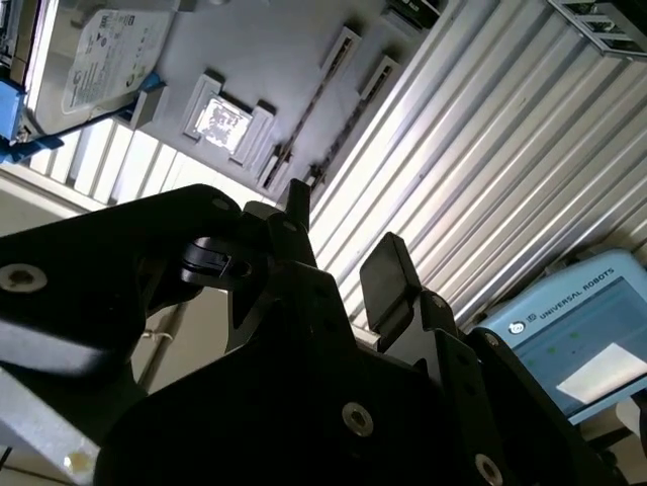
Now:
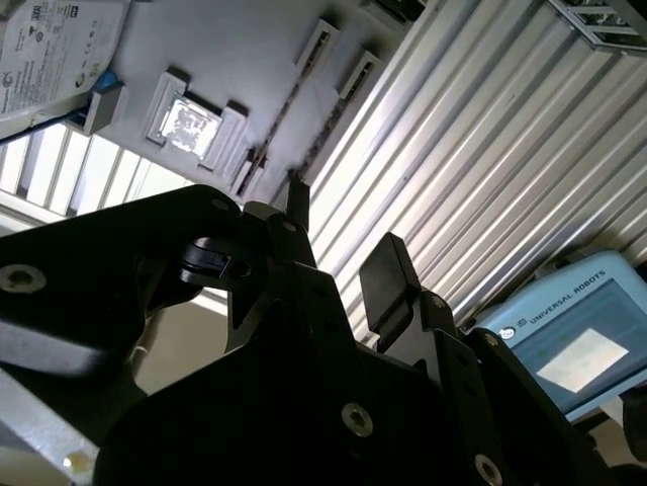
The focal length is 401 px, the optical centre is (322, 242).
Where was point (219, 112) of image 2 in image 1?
[250, 111]
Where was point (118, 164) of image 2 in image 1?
[157, 157]
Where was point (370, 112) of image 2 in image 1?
[389, 113]
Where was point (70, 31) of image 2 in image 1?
[126, 37]
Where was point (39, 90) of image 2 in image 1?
[99, 88]
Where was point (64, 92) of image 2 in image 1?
[116, 90]
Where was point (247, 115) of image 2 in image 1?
[275, 114]
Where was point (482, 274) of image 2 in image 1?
[494, 270]
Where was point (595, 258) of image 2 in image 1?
[605, 256]
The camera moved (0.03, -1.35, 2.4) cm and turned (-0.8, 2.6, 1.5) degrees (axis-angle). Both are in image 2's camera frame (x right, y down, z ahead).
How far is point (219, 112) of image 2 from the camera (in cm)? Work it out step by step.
In image 1: (250, 111)
Lens distortion: small
Without the rotation = (250, 111) rotated by (0.8, -2.6, -1.5) degrees = (227, 106)
Parallax in x = 227 - 219 = 8 px, too small to triangulate
Depth by eye: about 30.3 cm
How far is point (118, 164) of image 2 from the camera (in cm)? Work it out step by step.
In image 1: (157, 157)
Lens distortion: small
Without the rotation = (157, 157) rotated by (0.8, -2.6, -1.5) degrees = (132, 154)
Parallax in x = 132 - 118 = 14 px
Pixels from centre = 132 - 322 = -190 px
Depth = (focal length * move right - pixels from centre * move ahead) / parallax = (401 * 0.03 - (-190) * 2.4) / 14 = (12.03 - (-456)) / 14 = 468.03 / 14 = 33.4 cm
